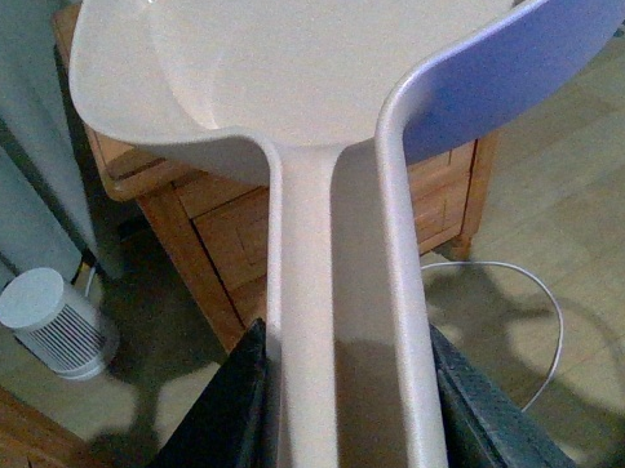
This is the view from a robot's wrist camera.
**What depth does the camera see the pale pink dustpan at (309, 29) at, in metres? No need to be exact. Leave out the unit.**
0.22

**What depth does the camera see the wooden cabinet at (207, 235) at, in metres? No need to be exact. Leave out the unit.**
0.56

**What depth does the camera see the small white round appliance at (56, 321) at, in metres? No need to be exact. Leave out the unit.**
0.77

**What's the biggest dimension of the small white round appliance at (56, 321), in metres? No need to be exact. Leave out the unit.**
0.21

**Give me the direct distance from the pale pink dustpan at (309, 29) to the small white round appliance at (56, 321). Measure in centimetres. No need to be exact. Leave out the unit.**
70

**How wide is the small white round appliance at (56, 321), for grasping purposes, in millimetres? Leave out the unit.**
114

